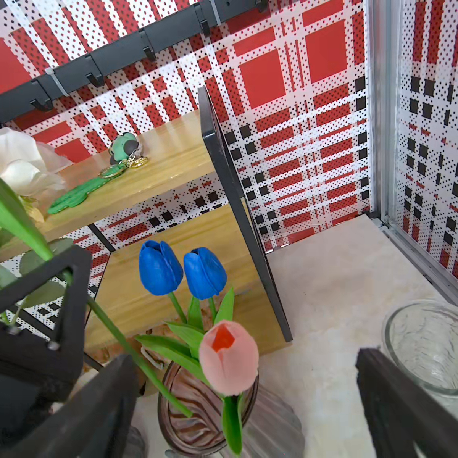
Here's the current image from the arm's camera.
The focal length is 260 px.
which way to nudge the arm for the blue bloom seen at 205,272, left or right
=> Left.
Along the tool's up/down axis, how far is the pink tulip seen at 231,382 from the gripper's pointing line? No need to be exact.
=> Down: 5 cm.
